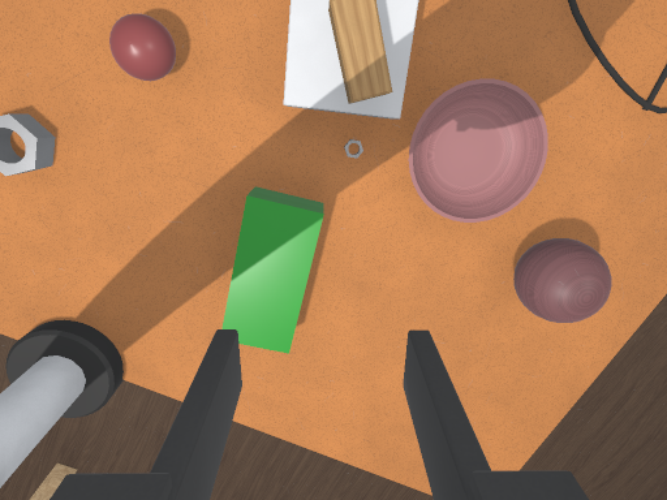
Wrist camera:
Between the block located at x=271, y=267 and the point at x=611, y=363, the more distant from the lens is the point at x=611, y=363.
As far as I can tell, the bowl located at x=478, y=150 is 12.1 inches from the camera.
In the real scene, the block located at x=271, y=267 and the ball located at x=142, y=47 are separated by 6.5 inches, point to point.
